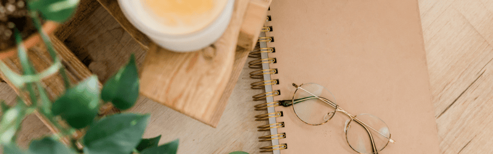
Operator: What would you say the width of the eyeglass lens at (313, 104) is?
Robot: 5 cm or so.
Operator: How far from the camera would you say the eyeglass lens at (313, 104) is?
Robot: 37 cm, roughly.
